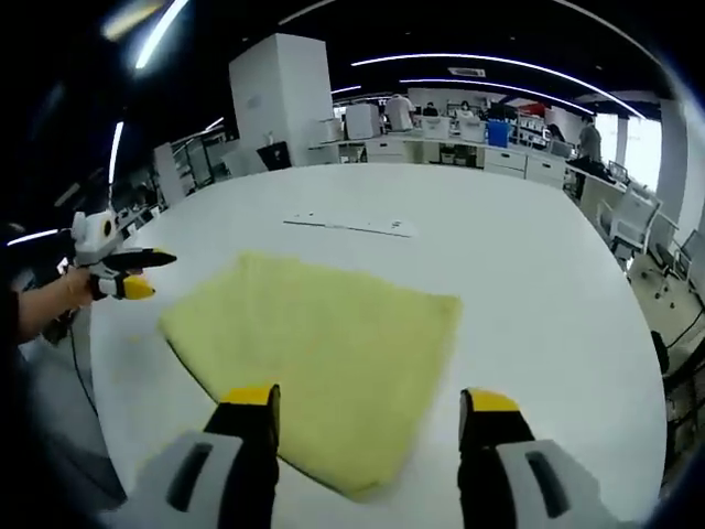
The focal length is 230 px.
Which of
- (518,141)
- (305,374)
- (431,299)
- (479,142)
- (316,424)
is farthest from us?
(518,141)

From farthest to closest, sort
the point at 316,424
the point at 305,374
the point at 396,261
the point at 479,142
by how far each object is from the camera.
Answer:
the point at 479,142 → the point at 396,261 → the point at 305,374 → the point at 316,424

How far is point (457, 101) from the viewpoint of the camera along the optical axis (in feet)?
14.529

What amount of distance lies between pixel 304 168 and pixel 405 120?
3.426 meters

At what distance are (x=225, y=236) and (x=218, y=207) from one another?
39.2cm

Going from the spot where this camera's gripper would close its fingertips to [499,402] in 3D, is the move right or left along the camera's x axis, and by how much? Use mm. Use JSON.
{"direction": "right", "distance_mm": 45}

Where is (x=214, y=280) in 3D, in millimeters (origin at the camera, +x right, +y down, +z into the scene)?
(-262, -1, 344)

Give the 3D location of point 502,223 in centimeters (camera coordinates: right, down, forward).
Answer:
(27.6, -11.6, 39.5)

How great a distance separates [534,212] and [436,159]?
13.889ft

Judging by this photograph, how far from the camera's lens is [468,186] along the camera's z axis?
0.577 meters

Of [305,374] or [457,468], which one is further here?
[305,374]

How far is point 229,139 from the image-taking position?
2544 millimetres

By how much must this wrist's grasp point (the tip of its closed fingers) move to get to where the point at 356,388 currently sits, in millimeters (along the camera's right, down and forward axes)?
(-18, 35, 54)

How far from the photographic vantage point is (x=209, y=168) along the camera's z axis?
4.630 meters

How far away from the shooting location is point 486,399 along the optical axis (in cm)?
7.9

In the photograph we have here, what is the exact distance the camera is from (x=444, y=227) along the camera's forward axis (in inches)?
15.48

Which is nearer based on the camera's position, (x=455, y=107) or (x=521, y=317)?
(x=521, y=317)

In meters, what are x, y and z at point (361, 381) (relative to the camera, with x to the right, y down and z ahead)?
(-0.002, 0.086, 0.187)

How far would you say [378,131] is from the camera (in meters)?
2.146

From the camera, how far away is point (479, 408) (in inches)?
2.94

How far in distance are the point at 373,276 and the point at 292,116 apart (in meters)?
2.831

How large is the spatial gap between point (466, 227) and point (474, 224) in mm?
26

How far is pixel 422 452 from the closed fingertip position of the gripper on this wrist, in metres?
0.079

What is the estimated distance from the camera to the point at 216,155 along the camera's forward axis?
14.888 ft

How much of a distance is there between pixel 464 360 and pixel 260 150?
9.290ft

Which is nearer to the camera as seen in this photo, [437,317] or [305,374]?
[305,374]

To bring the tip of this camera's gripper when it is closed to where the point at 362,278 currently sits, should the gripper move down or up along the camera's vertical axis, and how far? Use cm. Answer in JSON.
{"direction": "up", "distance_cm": 5.9}
